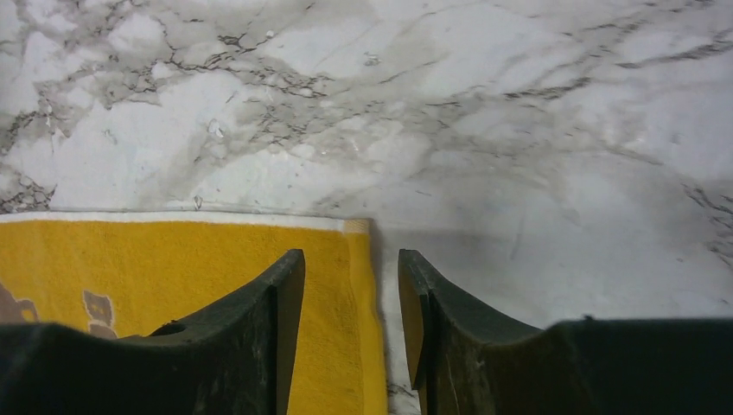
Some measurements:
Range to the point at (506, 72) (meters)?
0.153 m
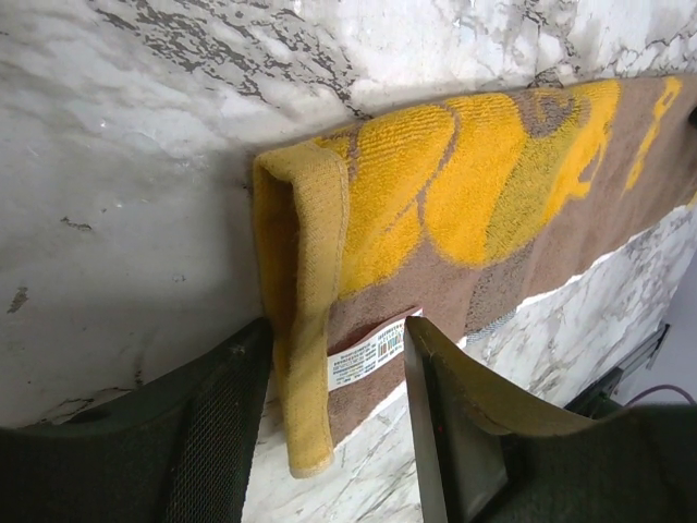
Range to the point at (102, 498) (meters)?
0.055 m
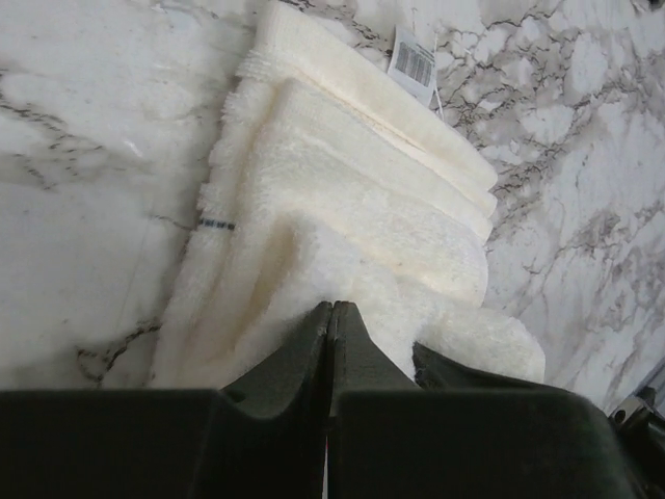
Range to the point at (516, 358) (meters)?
0.181 m
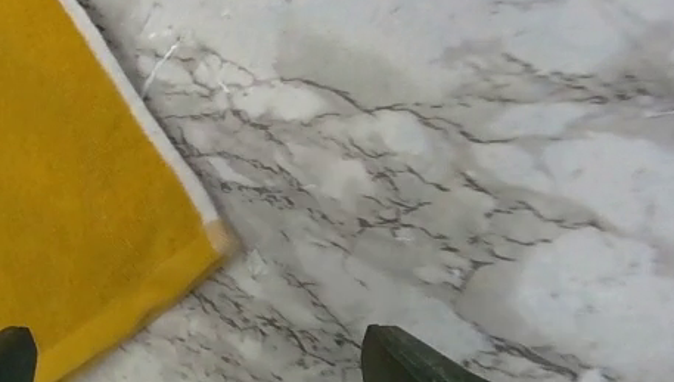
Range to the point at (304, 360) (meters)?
0.237 m
